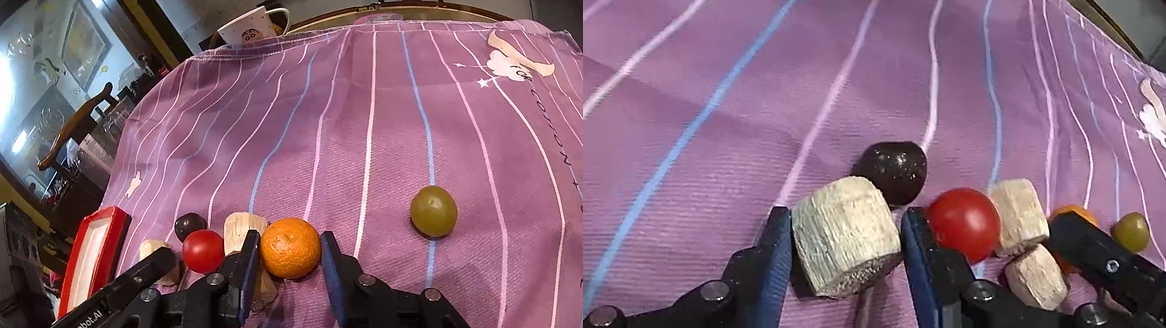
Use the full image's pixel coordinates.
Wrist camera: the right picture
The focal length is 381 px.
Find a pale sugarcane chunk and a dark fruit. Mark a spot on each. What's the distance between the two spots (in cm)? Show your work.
Pale sugarcane chunk: pixel (847, 236), depth: about 10.4 cm
Dark fruit: pixel (892, 171), depth: about 13.9 cm
Difference in the image plane: about 2.1 cm
Depth difference = 13.9 - 10.4 = 3.5 cm
Straight-line distance = sqrt(difference in the image plane^2 + depth difference^2) = sqrt(2.1^2 + 3.5^2) = 4.1 cm
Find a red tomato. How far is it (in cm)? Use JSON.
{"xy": [963, 223], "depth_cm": 12.7}
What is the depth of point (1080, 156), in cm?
20.7
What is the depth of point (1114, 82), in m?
0.352
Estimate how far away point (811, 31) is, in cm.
18.9
